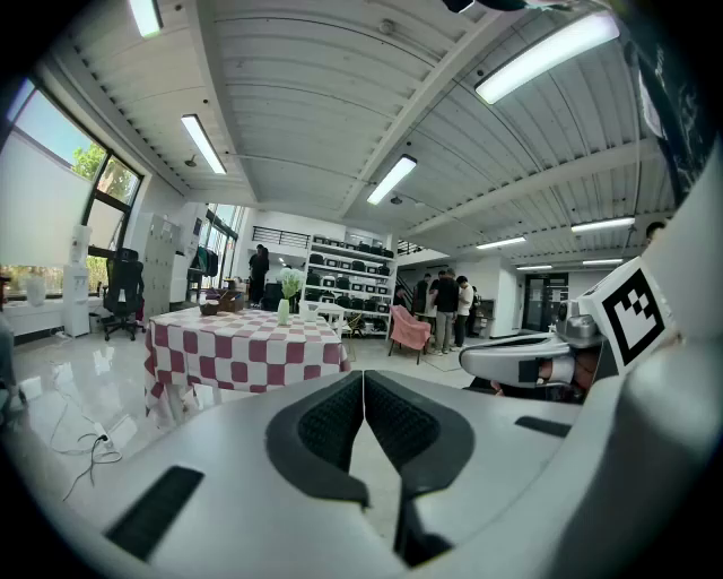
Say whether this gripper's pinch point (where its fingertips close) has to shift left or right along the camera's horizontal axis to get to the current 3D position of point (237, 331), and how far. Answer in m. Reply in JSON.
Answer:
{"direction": "left", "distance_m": 0.474}

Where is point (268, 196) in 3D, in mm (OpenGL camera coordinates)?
(-2083, 2054, -3213)

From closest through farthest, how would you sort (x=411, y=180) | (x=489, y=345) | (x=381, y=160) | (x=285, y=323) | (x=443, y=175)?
(x=489, y=345) < (x=285, y=323) < (x=381, y=160) < (x=443, y=175) < (x=411, y=180)

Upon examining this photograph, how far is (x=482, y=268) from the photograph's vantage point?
511.3 cm

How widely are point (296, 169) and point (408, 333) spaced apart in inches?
128.32

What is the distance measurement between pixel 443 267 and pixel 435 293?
3.013 m

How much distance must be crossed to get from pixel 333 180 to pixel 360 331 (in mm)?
2971

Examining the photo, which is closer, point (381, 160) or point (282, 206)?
point (381, 160)

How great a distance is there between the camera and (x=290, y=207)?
3.426 metres

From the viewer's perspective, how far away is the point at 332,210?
3.760 metres

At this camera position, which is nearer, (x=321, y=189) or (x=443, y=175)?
(x=443, y=175)

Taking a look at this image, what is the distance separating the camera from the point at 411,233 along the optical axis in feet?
13.885

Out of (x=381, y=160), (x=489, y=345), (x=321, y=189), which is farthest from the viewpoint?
(x=321, y=189)

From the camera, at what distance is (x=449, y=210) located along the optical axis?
10.081ft

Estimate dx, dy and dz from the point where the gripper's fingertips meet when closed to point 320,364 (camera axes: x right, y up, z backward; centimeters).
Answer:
(-17.2, -24.0, -50.7)

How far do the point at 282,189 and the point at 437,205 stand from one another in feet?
10.229

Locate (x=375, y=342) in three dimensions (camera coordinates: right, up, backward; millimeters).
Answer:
(275, -1125, -3498)

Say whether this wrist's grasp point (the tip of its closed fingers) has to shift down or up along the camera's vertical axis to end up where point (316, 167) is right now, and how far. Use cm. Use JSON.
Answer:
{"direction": "up", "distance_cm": 197.4}

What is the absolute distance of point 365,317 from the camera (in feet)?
12.674

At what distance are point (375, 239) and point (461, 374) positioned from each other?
4.593m

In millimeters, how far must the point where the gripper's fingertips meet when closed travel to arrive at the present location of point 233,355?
642

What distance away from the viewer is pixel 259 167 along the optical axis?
7.497 feet

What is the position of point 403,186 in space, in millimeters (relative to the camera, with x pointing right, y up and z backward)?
(703, 1758, -2606)

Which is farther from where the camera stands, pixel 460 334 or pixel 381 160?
pixel 460 334

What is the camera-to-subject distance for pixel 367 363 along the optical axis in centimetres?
233.5

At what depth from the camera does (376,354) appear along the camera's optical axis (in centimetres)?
275.4

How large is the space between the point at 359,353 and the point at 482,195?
3.414 metres
